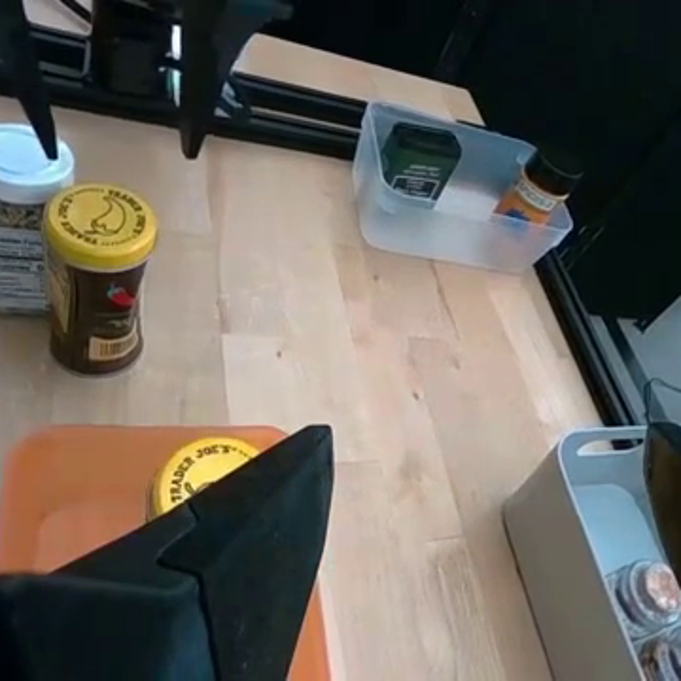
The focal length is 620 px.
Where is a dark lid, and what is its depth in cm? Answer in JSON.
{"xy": [553, 169], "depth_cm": 50.4}
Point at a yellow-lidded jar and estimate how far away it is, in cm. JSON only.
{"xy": [209, 456], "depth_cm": 24.0}
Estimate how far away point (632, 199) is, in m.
1.583
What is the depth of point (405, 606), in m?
0.352
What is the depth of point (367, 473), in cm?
39.3
